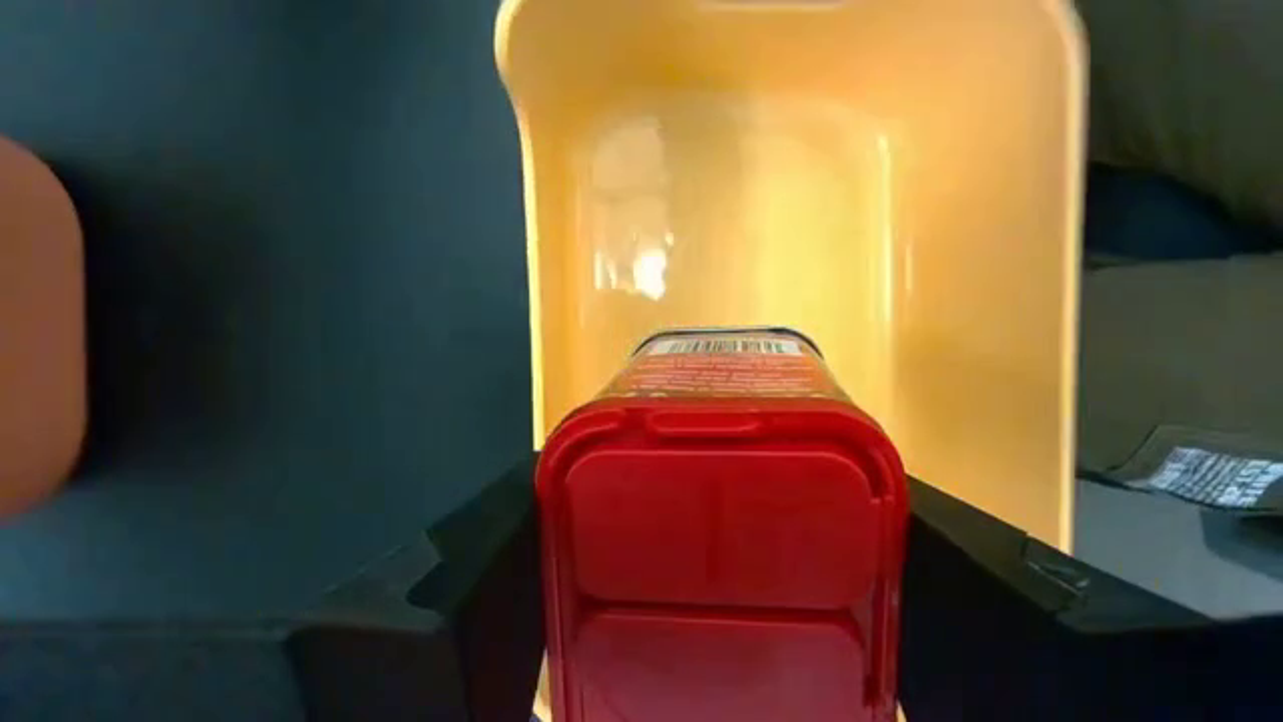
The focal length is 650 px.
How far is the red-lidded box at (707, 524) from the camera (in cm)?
8.0
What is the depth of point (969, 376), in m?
0.21
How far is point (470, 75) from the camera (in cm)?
22.3
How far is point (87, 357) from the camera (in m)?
0.22
